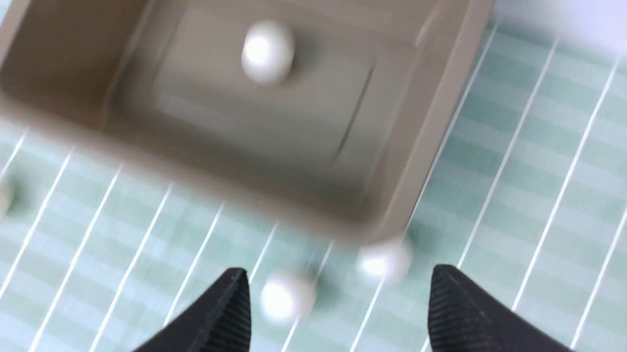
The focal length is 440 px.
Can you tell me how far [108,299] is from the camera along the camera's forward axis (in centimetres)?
36.1

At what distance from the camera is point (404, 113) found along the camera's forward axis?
34.7cm

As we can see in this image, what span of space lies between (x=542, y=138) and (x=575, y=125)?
2.7 centimetres

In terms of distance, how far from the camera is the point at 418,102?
0.312 m

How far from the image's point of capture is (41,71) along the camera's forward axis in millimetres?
325

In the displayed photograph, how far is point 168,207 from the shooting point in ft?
1.199

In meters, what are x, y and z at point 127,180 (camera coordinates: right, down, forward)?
(-0.163, -0.003, 0.371)

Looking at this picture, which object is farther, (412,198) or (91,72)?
(91,72)

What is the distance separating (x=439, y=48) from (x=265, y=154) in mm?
155

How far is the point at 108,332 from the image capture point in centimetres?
35.8

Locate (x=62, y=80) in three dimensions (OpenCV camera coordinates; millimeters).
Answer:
(-198, -79, 341)

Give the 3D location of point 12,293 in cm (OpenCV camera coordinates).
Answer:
(-25.8, 9.1, 36.9)

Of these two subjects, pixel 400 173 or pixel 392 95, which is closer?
pixel 400 173

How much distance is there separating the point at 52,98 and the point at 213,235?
15.8 centimetres

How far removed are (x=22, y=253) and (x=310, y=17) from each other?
310mm

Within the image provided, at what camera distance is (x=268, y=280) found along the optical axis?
0.351 meters

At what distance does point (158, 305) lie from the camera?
14.03 inches

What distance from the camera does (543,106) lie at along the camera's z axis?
0.348 meters

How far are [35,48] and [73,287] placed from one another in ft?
0.617

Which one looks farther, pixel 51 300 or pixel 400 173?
pixel 51 300

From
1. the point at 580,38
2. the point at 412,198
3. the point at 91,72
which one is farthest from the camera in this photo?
the point at 91,72

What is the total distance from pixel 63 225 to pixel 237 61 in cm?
20.0

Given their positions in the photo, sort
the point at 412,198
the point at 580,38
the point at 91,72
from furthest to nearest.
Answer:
the point at 91,72, the point at 580,38, the point at 412,198
